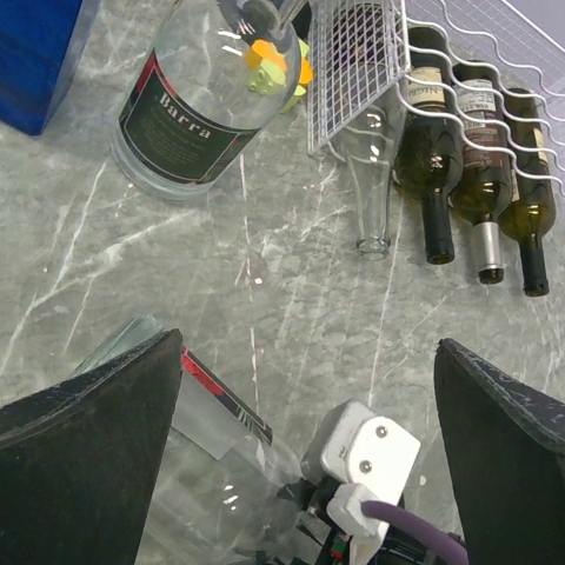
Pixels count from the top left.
Tell me if the fingertips are on the left or right side of the blue bottle as seen in the image. -> right
Considering the location of the rack near <359, 26>, what displacement along the camera's left/right, up/down and forward/back would the blue bottle near <19, 38> need to reach it? Report lengths in m. No need to be exact. -> right 0.21, up 0.11, forward 0.20
The dark label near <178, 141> is the target. Which way does the rack near <359, 26> have to move in the image to reach it, right or left? -> left
Ignoring left and right, is the dark label up or down from the blue bottle in the picture? -> down
